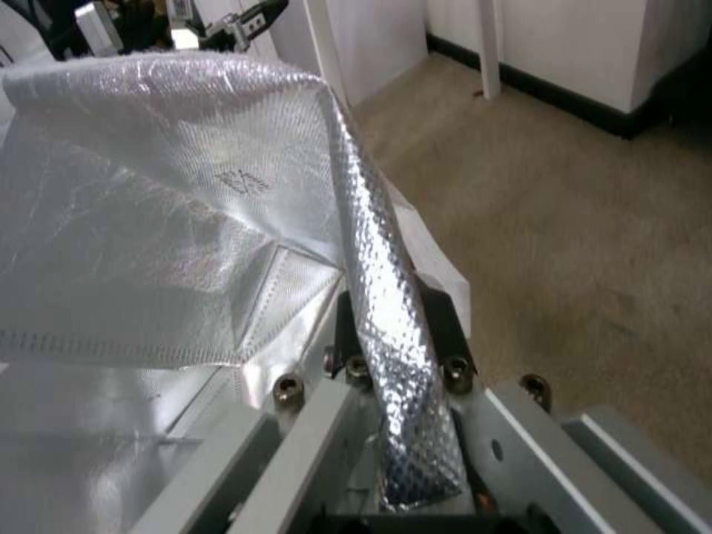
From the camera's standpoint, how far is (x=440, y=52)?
1511mm

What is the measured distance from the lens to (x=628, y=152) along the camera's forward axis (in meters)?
0.87

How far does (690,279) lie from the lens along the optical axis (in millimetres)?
657

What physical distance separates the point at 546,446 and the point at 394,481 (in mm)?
37

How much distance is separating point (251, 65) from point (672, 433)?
69.1cm

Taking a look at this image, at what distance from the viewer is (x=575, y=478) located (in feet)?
0.21

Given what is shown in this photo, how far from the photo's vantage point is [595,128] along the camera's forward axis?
3.117 feet

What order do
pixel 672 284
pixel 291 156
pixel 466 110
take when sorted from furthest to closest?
pixel 466 110
pixel 672 284
pixel 291 156

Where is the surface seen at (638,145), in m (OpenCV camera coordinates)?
(0.688, -0.233, 0.871)

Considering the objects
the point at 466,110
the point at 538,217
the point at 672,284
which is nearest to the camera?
the point at 672,284

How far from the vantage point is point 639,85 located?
0.84 metres

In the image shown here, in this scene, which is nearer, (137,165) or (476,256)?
(137,165)

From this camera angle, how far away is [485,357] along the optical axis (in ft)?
2.27

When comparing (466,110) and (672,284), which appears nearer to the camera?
(672,284)

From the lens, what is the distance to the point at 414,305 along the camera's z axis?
0.340 feet

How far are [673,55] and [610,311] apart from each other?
1.795 ft

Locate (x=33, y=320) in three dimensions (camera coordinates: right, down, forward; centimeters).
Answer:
(-17.6, 2.0, 19.4)

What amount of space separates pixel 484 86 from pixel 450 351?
125.8 cm

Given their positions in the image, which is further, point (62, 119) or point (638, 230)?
point (638, 230)

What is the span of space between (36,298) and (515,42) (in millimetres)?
1257

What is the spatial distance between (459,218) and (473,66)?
0.65 meters

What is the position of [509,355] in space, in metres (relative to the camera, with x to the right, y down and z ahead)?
(0.291, 0.119, 0.685)

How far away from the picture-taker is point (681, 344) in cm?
60.1
